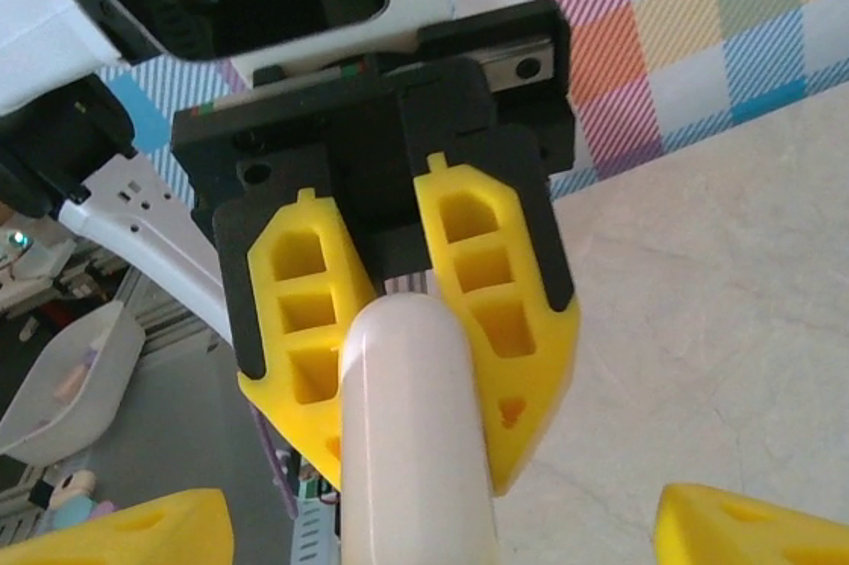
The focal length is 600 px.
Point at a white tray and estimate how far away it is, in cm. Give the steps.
Position in the image: (59, 385)
Endpoints: (30, 464), (124, 304)
Apparent span = √((124 - 30)² + (464 - 304)²) = 186 px
Actual span ≈ 24.5 cm
Depth = focal length × actual span / apparent span = 600 × 24.5 / 186 = 79.0 cm
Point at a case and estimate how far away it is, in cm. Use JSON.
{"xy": [416, 476], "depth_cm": 8.0}
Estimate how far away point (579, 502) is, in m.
0.448
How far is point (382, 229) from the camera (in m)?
0.154
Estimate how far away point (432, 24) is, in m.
0.137
